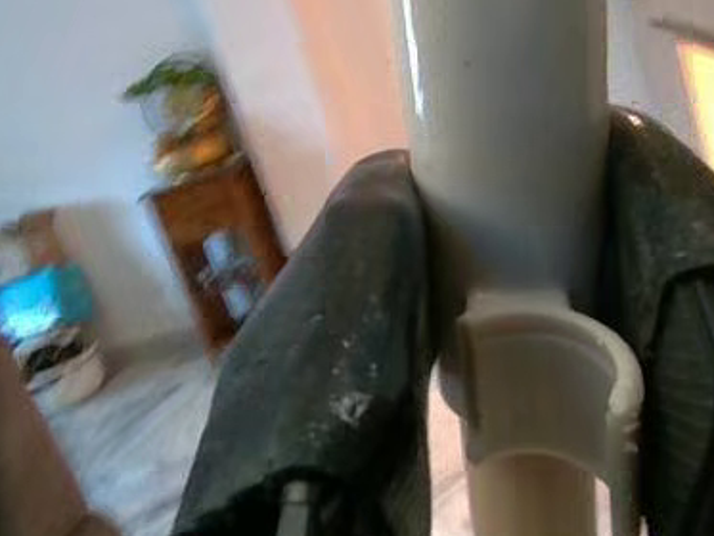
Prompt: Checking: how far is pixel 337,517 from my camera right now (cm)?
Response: 10.0

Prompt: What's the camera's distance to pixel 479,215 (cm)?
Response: 7.6

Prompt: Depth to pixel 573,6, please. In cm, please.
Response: 6.9

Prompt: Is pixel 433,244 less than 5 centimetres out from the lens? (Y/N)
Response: N.

